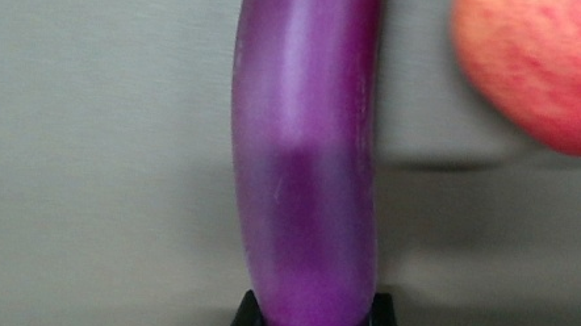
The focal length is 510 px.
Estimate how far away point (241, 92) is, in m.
0.12
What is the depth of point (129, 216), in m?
0.17
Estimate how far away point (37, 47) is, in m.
0.17
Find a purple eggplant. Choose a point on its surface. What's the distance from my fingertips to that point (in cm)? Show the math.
Where the fingertips would meet: at (317, 321), depth ≈ 16.4 cm
Purple eggplant: at (306, 47), depth ≈ 11.6 cm
Ahead = object depth − fingertip depth = 11.6 − 16.4 = -4.8 cm
Right of the fingertips ≈ 0.1 cm
Down from the fingertips ≈ -8.1 cm
Distance = √(ahead² + right² + down²) = √((-4.8)² + 0.1² + (-8.1)²) = 9.4 cm
